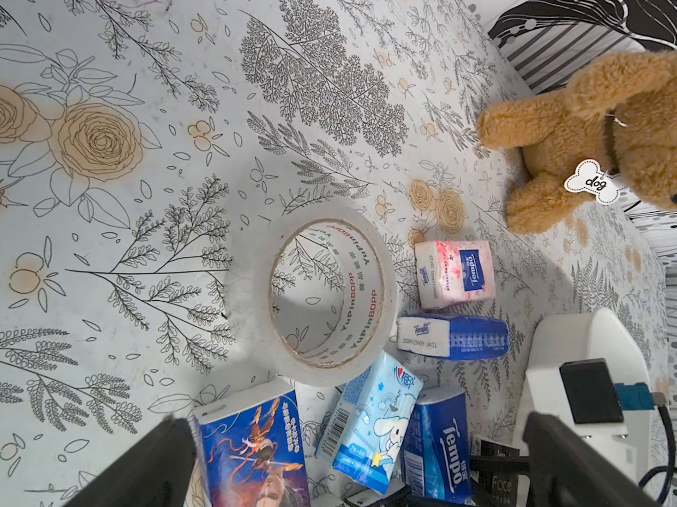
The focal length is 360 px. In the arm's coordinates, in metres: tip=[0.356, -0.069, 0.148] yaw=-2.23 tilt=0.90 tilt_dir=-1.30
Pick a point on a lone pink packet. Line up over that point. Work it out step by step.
Lone pink packet: at (454, 275)
Where the gripper would land: (203, 367)
Offset right in the picture ≈ 0.184 m
Offset up in the picture ≈ 0.055 m
Picture right, in the arm's axes = (cos(yaw), sin(yaw)) = (cos(-2.23), sin(-2.23)) = (-0.612, -0.790)
Picture up, in the arm's axes = (-sin(yaw), cos(yaw)) = (0.790, -0.612)
Move = offset right × picture right + offset up × picture up = 0.184 × (-0.612, -0.790) + 0.055 × (0.790, -0.612) = (-0.069, -0.179) m
New position = tip + move = (0.356, -0.069) + (-0.069, -0.179) = (0.287, -0.248) m
Length of the move = √((-0.069)² + (-0.179)²) = 0.192 m
Lined up before moving (within 0.02 m)? 0.192 ≥ 0.02, so no
